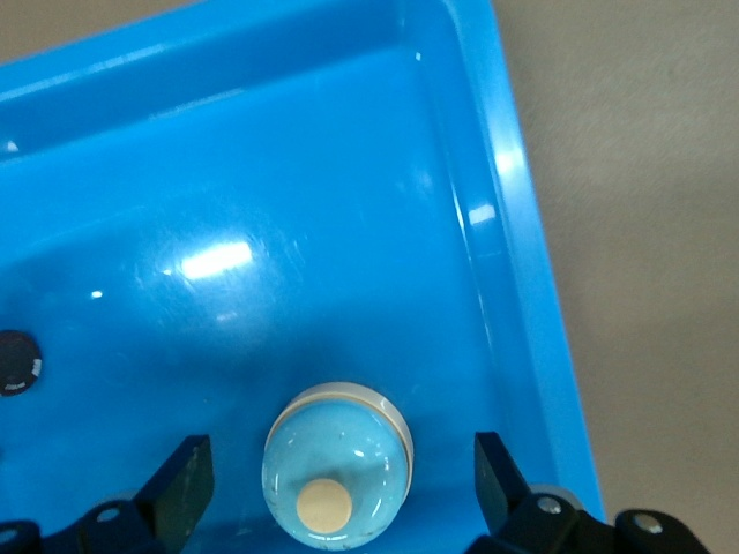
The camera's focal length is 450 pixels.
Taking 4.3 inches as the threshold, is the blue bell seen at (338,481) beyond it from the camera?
yes

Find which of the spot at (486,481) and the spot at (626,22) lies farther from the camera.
the spot at (626,22)

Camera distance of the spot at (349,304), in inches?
7.7 inches

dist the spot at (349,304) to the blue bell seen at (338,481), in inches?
2.8 inches

